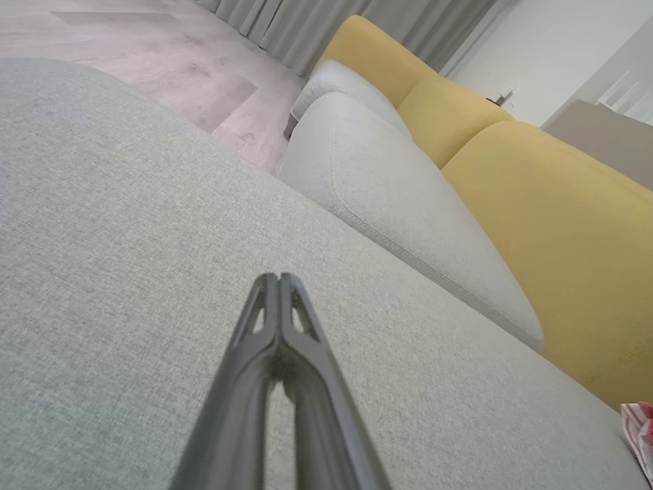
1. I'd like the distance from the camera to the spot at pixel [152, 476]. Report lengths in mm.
126 mm
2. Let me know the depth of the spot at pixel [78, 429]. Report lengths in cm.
12.1 cm
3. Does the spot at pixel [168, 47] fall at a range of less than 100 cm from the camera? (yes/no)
no
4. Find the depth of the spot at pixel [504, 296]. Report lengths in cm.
73.3 cm
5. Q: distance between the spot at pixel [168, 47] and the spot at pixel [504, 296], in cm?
181.7 cm
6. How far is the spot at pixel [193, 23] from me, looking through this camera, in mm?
2445 mm
